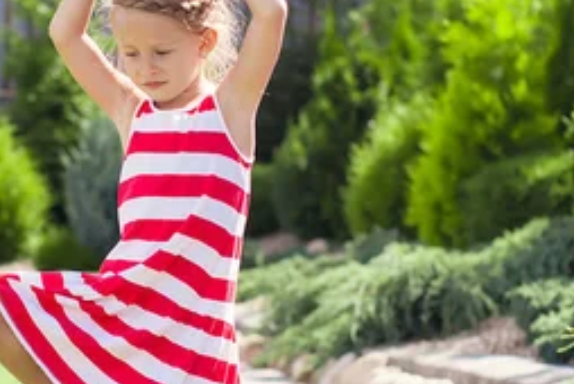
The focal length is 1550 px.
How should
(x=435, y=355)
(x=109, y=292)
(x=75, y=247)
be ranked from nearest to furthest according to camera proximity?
(x=109, y=292), (x=435, y=355), (x=75, y=247)

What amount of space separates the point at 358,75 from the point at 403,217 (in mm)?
2158

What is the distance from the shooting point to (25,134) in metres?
12.5

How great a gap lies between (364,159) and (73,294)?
24.2 ft

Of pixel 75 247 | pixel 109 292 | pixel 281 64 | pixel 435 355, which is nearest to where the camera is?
pixel 109 292

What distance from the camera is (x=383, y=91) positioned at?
35.6 feet

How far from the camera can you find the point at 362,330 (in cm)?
693

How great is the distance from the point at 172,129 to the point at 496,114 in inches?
230

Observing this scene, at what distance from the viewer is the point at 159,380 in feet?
8.85

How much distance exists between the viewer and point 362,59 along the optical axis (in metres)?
11.5

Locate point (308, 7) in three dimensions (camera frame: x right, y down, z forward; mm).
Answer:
(187, -1637, 13837)

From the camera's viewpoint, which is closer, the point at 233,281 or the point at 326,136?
the point at 233,281

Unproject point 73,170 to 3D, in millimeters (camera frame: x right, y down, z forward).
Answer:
(-1563, -158, 11250)

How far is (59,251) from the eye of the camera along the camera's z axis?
10.9 m

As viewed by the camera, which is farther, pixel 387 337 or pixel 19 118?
pixel 19 118

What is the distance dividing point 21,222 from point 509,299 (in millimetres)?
5790

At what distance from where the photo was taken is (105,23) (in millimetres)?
3203

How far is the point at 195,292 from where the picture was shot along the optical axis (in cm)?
275

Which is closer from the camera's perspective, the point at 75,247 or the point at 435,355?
the point at 435,355

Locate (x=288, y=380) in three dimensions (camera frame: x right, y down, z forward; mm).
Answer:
(5, 872, 7142)

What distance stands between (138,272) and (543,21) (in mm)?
6107

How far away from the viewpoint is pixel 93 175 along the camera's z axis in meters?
11.2

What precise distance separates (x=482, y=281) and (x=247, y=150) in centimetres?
399
